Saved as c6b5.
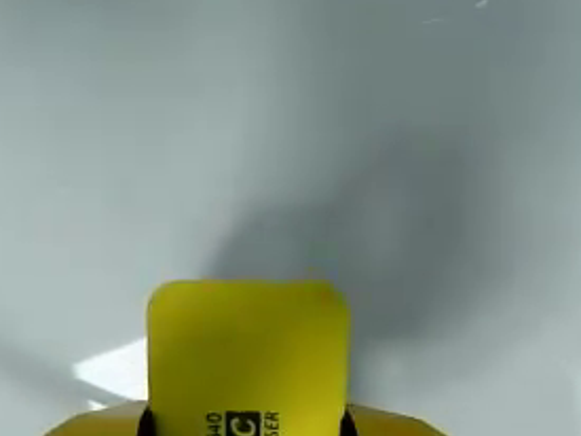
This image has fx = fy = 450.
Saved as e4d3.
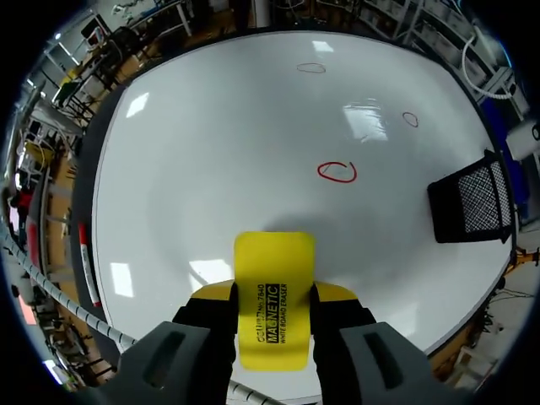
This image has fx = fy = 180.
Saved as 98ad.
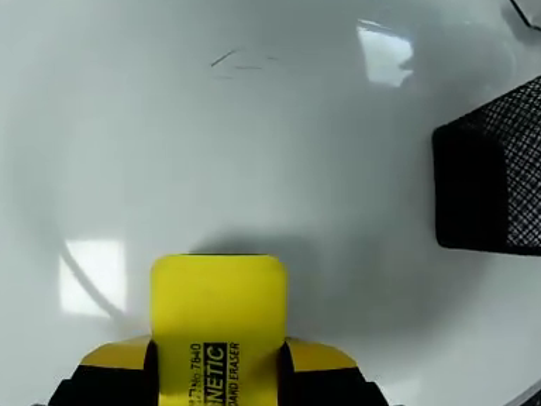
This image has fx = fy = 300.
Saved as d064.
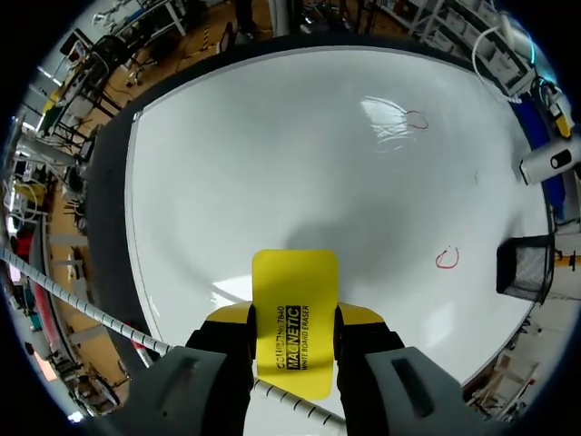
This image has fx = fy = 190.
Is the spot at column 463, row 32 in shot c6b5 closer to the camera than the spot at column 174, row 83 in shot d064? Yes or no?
yes
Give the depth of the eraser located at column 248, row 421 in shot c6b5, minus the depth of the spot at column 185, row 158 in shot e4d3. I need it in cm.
-8.2
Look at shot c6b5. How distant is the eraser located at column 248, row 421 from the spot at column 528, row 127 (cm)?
15.8
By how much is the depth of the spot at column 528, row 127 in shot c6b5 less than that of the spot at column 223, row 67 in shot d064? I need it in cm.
2.5
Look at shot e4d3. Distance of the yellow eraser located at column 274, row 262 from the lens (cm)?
9.6
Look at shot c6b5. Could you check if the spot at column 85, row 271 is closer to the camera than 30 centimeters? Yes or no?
yes
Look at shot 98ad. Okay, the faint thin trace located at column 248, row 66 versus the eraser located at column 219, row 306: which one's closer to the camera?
eraser
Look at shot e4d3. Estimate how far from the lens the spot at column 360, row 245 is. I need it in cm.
14.7
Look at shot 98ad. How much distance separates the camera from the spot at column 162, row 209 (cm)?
13.6
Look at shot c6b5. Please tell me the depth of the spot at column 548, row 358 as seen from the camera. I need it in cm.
16.5
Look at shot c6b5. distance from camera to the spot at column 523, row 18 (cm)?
17.0
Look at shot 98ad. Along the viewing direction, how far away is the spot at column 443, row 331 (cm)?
15.1
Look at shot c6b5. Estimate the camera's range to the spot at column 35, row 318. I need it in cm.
15.4
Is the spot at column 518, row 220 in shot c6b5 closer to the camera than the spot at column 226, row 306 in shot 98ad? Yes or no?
no
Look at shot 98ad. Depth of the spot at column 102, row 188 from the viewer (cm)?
13.2
